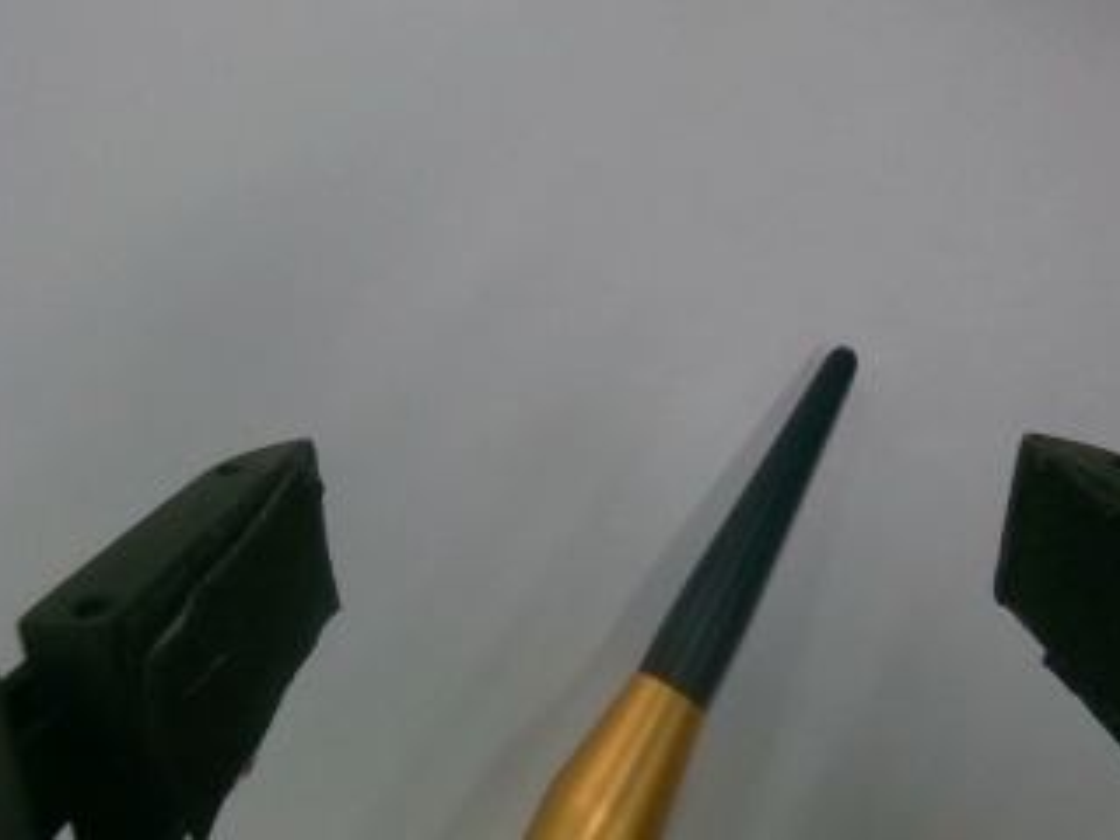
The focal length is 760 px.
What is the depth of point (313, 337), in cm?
20.5
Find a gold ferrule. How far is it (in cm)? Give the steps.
Location: (610, 796)
Edges: (578, 751), (675, 800)
Size in the image = √((675 − 578)² + (800 − 751)²) = 109 px
Actual size ≈ 2.2 cm
Depth = focal length × actual size ÷ size in the image = 760 × 2.2 ÷ 109 = 15.3 cm
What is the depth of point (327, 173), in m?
0.22
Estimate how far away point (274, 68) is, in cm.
23.6
